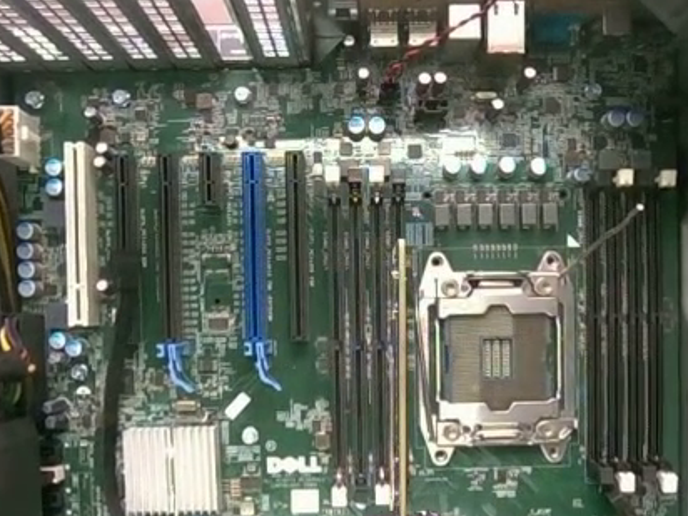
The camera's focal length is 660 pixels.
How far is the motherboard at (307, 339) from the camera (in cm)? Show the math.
Physical size ≈ 30.2 cm
Edge pixels: (49, 360), (675, 310)
Size in pixels = √((675 - 49)² + (360 - 310)²) = 628 px
Distance = focal length × physical size / size in pixels = 660 × 30.2 / 628 = 31.7 cm
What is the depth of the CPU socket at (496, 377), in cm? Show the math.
Physical size ≈ 8.4 cm
Edge pixels: (494, 271), (498, 445)
Size in pixels = √((498 - 494)² + (445 - 271)²) = 174 px
Distance = focal length × physical size / size in pixels = 660 × 8.4 / 174 = 31.9 cm
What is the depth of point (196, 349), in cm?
32.0
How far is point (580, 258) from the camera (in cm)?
29.7
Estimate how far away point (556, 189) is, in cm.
32.0
